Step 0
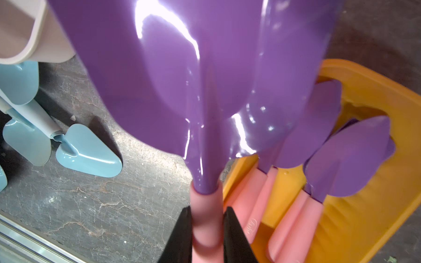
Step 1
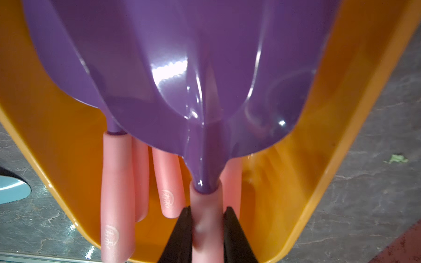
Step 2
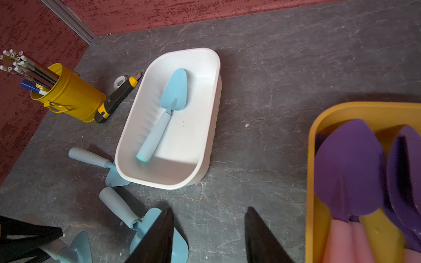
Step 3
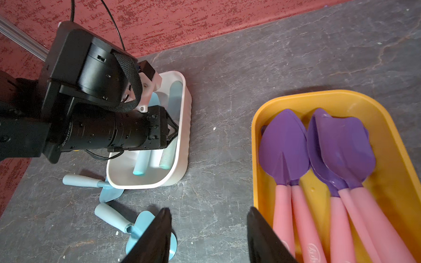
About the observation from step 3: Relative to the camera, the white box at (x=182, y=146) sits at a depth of 11.8 inches.
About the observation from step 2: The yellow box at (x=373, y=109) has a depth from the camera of 7.2 inches.
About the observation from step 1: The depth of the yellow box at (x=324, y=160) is 3.3 inches.
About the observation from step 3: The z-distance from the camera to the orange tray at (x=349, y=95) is 8.8 inches.
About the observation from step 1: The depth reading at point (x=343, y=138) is 2.9 inches.
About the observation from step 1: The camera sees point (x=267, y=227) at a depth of 5.6 inches.
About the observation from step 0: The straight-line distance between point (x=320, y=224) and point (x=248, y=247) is 9.1 inches.
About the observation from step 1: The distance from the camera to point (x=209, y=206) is 3.1 inches.
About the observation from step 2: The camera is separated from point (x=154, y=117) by 13.6 inches.
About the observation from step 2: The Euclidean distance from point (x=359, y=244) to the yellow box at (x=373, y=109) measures 5.5 inches.
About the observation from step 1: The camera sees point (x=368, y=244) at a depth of 9.3 inches.
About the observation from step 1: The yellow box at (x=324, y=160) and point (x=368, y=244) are 10.5 inches apart.
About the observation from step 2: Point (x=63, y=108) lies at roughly 14.1 inches from the camera.
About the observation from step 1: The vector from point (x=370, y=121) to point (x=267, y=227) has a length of 4.9 inches.
